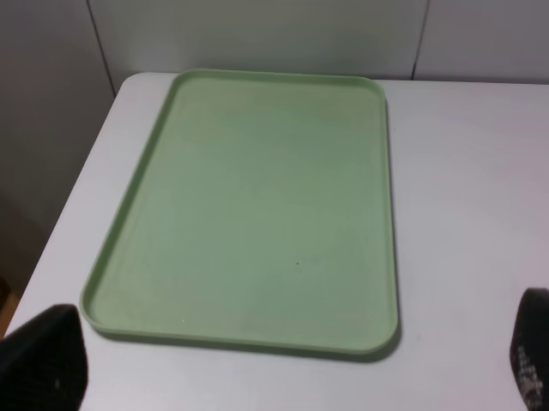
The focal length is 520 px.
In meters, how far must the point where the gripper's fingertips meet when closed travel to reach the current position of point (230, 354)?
0.313

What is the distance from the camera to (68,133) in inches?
29.40

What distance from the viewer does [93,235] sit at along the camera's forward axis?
50.8 centimetres

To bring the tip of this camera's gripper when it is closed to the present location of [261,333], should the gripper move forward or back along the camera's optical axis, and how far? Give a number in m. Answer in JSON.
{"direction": "forward", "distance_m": 0.308}

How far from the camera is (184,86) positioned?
0.670 m

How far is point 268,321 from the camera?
43.9 cm

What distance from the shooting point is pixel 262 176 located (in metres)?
0.557

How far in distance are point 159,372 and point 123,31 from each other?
41.8 centimetres

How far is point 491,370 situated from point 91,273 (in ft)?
1.132

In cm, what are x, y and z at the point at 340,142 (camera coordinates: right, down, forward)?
(7.1, -7.6, 59.4)

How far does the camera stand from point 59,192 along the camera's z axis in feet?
2.781

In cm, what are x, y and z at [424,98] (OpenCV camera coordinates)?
(18.1, -13.7, 65.1)

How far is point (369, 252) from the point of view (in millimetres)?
487

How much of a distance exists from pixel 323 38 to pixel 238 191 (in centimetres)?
22.9

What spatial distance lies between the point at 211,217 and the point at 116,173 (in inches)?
5.03

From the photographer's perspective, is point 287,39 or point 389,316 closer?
point 389,316

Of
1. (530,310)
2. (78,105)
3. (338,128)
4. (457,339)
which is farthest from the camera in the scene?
(78,105)

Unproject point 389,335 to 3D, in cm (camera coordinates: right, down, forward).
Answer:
(9.0, 10.3, 42.6)

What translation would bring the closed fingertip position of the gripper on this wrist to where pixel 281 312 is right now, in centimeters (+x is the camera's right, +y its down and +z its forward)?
(-0.1, 5.9, 32.1)

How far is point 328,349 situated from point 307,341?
1.9cm

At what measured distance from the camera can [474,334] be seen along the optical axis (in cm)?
43.3

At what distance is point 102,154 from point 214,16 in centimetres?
20.8

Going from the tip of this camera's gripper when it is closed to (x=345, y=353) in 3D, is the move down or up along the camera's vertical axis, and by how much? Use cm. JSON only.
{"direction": "down", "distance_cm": 8.6}

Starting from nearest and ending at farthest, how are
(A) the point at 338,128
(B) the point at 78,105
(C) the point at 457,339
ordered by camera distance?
(C) the point at 457,339 < (A) the point at 338,128 < (B) the point at 78,105

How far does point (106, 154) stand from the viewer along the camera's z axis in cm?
58.6

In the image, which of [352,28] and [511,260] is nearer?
[511,260]

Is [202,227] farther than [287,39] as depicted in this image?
No
